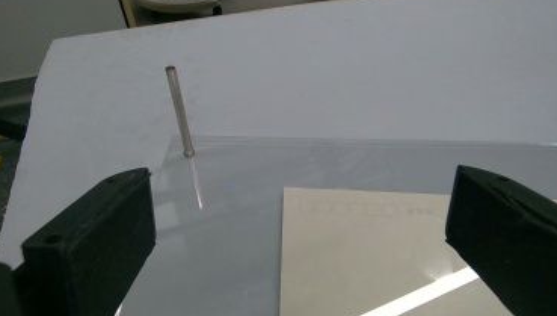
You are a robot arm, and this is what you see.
> How far is it from the point at (29, 182) over to the plate near (248, 168)? A rough figure will do. Reply in plain English.
The vector from the point at (29, 182) to the plate near (248, 168) has a length of 0.15 metres.
> Report the depth value at the plate near (248, 168). A rough figure will do. Reply in plain English.
In camera coordinates, the plate near (248, 168) has a depth of 0.23 metres.
> What's the depth of the point at (29, 182) in this frame? A rough figure will do. Reply in plain English.
The camera sees the point at (29, 182) at a depth of 0.22 metres.
> Going by depth from the camera, is the point at (221, 123) the nearer one relative to the point at (242, 213)? (yes/no)
no
> Pick the nearer of the point at (320, 167) and the point at (251, 97). Reply in plain English.
Looking at the point at (320, 167) and the point at (251, 97), the camera sits closer to the point at (320, 167).
> Work out how far the point at (471, 105) is from the camera's viewpoint. A rough figure will do. Reply in plain English.
The distance between the lens and the point at (471, 105) is 0.29 metres.
> The point at (251, 97) is how far from the point at (320, 167)? A rough figure will do. Reply in plain English.
The point at (320, 167) and the point at (251, 97) sit about 0.10 metres from each other.
